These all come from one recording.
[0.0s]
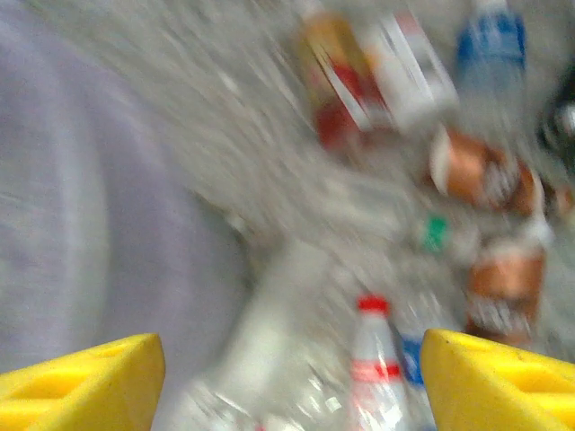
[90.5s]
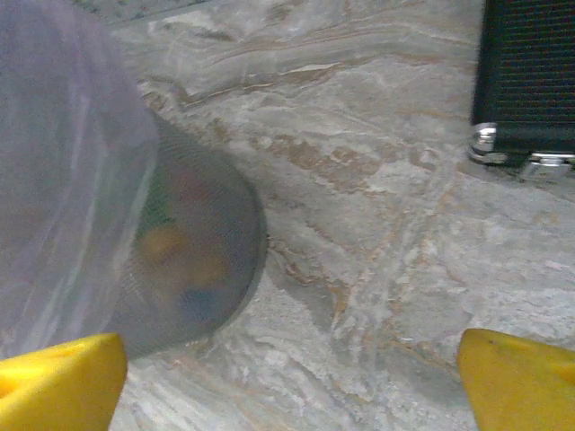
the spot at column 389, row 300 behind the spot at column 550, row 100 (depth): 7.9 cm.
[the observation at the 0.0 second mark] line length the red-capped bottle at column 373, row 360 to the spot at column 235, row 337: 14.9 cm.
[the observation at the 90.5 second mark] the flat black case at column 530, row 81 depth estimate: 23.4 cm.
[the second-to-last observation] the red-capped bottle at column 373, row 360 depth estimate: 32.5 cm.
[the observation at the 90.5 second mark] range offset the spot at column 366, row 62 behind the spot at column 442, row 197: 5.1 cm.
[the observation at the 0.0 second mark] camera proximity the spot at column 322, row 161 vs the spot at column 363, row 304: The spot at column 363, row 304.
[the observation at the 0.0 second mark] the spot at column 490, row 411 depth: 6.4 cm.
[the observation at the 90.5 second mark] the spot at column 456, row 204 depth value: 29.9 cm.
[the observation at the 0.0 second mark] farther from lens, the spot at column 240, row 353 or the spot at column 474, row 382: The spot at column 240, row 353.
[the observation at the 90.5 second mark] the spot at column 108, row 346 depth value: 8.6 cm.
